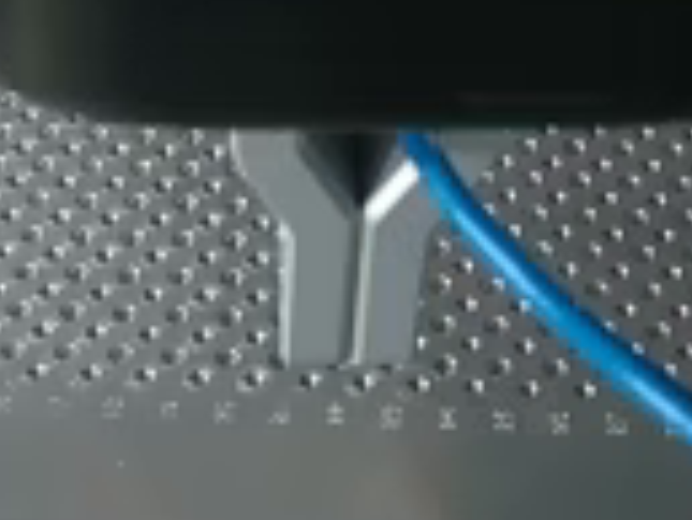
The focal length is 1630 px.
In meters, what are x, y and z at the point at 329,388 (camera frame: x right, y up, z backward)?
(-0.006, -0.047, -0.591)

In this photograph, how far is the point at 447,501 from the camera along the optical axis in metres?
0.559

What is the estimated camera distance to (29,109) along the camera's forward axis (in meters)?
0.686

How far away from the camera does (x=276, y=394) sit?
586 millimetres

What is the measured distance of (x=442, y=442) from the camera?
1.894 ft

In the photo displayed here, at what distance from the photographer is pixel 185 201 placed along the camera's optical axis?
65.3cm

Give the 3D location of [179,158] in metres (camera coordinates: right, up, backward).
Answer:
(-0.069, 0.042, -0.670)

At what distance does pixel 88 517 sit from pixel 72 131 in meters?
0.195

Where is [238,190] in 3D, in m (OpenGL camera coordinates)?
(-0.043, 0.028, -0.658)

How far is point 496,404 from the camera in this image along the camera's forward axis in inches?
23.24

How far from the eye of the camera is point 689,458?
22.80 inches

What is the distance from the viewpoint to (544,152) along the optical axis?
0.684 meters

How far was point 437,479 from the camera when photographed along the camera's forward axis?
1.857 ft
